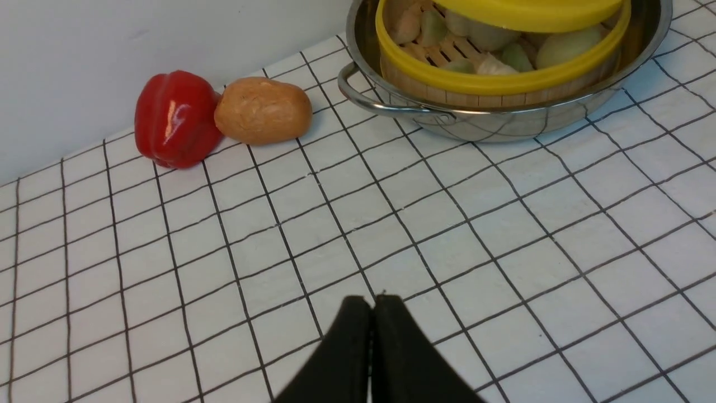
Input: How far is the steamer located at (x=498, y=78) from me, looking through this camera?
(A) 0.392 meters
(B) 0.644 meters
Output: (A) 0.392 meters
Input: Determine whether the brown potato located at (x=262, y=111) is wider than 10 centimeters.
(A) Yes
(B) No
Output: (B) No
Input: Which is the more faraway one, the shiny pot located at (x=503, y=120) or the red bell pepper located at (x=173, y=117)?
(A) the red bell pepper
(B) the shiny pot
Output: (A) the red bell pepper
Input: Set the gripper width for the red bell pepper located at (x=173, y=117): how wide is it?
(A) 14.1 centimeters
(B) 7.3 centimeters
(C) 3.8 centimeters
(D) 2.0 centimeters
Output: (B) 7.3 centimeters
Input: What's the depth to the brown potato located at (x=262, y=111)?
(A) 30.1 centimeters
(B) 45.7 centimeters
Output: (B) 45.7 centimeters
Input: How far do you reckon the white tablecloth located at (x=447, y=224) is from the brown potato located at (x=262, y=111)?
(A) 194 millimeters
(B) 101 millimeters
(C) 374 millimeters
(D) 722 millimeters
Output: (A) 194 millimeters
